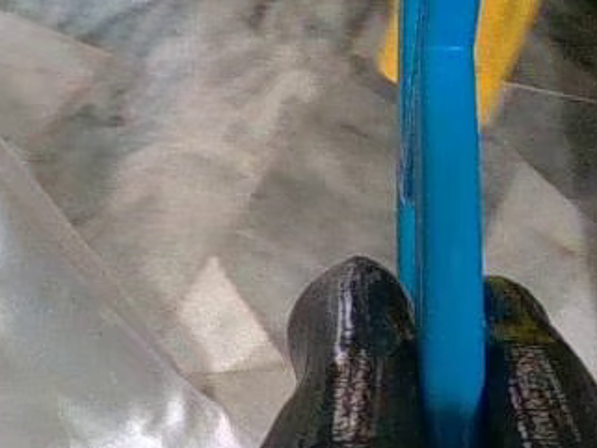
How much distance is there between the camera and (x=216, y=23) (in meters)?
1.11

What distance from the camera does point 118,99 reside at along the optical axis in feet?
3.32

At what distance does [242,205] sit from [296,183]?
7.4 centimetres

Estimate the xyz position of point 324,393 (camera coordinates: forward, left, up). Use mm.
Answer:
(67, -2, -15)

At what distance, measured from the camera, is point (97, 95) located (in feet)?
3.33

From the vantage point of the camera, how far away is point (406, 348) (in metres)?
0.07

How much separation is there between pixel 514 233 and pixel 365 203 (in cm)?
18.7

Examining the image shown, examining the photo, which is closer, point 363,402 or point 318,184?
point 363,402

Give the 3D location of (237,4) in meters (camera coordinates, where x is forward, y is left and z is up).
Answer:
(1.134, 0.088, 0.318)

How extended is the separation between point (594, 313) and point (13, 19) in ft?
2.82

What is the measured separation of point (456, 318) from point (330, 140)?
0.93m

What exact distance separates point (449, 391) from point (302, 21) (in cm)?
109.5

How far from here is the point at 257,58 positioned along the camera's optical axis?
42.13 inches

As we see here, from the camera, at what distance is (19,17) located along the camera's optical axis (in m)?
1.09

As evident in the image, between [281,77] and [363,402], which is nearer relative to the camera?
[363,402]

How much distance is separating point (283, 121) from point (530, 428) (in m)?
0.95

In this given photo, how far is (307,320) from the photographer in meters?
0.08

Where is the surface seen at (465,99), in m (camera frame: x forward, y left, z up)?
(0.082, -0.018, 0.014)

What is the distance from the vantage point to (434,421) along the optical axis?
0.07m

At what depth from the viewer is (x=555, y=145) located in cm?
99.7
